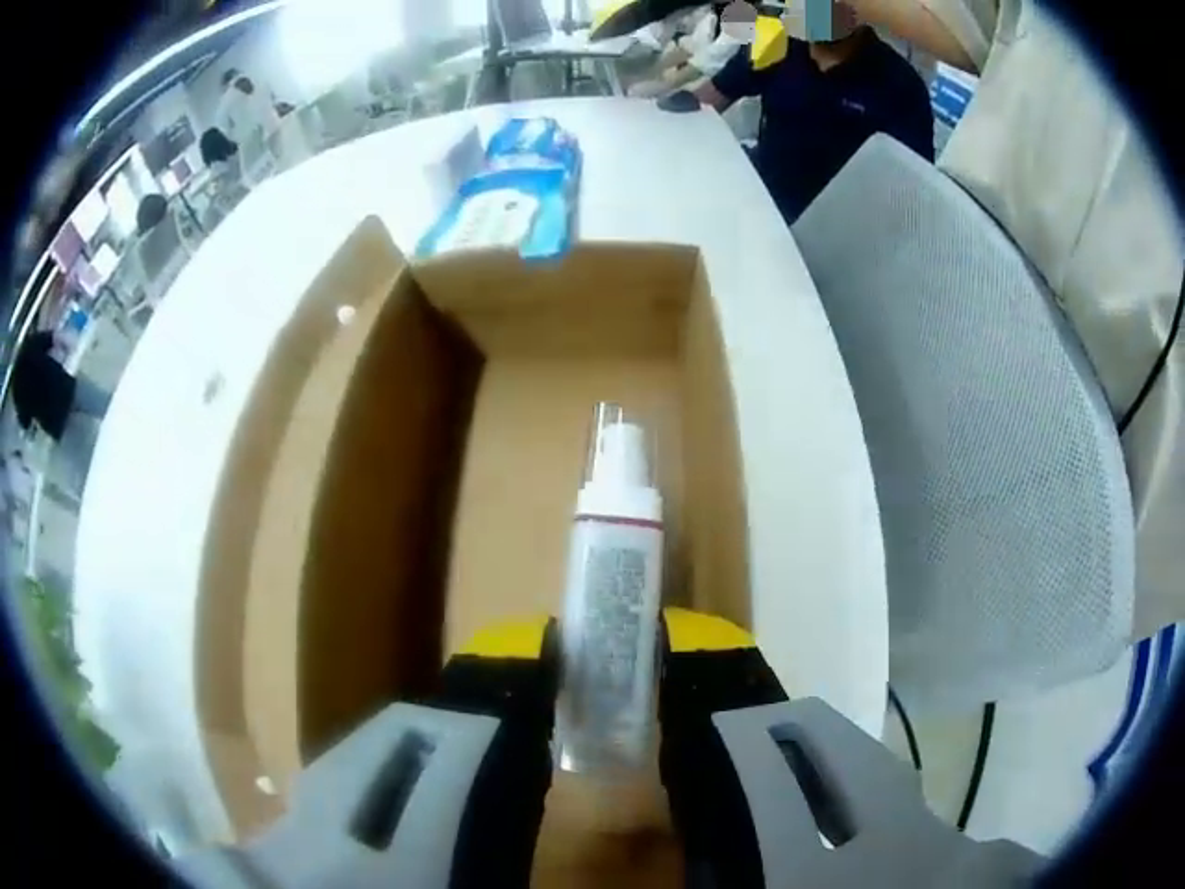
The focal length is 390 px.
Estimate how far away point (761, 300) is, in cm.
27.9
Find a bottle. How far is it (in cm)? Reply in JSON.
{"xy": [611, 591], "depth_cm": 10.2}
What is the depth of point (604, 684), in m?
0.088
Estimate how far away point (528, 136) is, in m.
0.318
